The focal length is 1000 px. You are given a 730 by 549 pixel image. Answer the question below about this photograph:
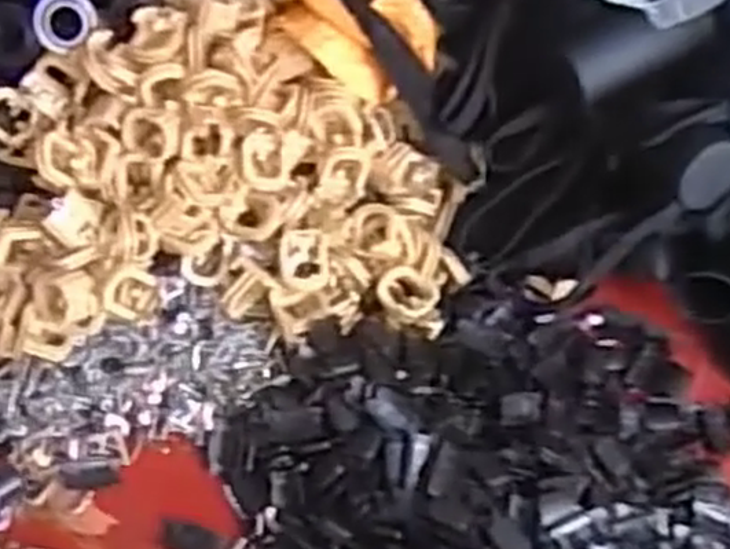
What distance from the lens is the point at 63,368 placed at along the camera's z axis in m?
0.420

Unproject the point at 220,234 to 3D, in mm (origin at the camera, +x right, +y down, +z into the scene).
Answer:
(-64, -17, 440)

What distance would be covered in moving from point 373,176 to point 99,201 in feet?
0.414

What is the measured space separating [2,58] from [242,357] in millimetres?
170

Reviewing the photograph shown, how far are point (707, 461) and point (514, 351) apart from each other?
0.101 m

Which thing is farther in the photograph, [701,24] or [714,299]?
[714,299]

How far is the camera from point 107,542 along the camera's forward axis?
401mm

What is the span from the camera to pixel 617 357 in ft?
1.570

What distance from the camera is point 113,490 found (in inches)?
16.20

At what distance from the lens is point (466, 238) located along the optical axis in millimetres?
472

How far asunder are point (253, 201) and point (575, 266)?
146mm

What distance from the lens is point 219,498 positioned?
41.4cm

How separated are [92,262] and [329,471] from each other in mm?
135

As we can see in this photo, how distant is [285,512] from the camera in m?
0.408

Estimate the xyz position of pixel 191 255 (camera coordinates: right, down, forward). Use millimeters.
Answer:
(-75, -8, 432)

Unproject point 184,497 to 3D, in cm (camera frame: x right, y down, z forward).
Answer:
(-7.6, 9.4, 41.4)

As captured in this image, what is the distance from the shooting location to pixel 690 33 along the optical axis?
0.423 m

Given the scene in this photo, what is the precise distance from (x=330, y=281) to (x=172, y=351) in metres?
0.077

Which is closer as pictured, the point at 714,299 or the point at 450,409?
the point at 450,409

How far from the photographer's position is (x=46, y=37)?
0.443 metres
